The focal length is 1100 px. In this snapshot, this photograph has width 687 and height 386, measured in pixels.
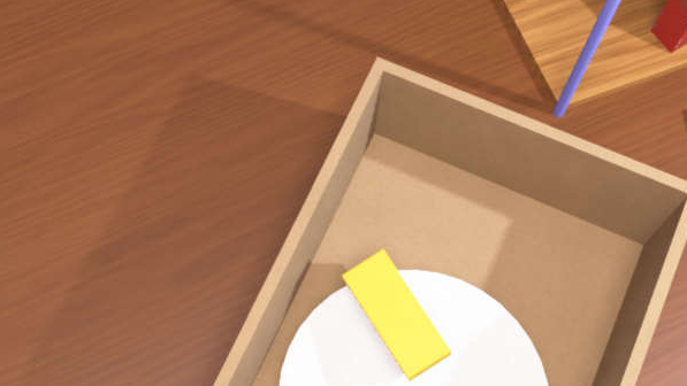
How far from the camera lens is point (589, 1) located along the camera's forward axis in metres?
1.00

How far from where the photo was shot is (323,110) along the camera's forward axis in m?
0.96

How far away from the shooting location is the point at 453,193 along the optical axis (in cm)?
93.7

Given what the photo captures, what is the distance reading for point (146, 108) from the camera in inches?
37.80

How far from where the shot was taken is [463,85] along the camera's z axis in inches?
38.50

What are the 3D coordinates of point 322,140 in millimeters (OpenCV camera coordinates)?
(-18, -46, 954)

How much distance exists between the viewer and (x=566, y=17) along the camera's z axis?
39.14 inches

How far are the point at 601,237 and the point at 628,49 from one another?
177 mm

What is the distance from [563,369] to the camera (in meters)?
0.89

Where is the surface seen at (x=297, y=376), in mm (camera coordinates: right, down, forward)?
(-36, 143, 857)

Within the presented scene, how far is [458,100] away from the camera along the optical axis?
2.751 ft

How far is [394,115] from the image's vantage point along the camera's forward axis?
2.977ft

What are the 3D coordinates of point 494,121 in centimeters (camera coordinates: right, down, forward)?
(11.5, -5.5, 84.3)
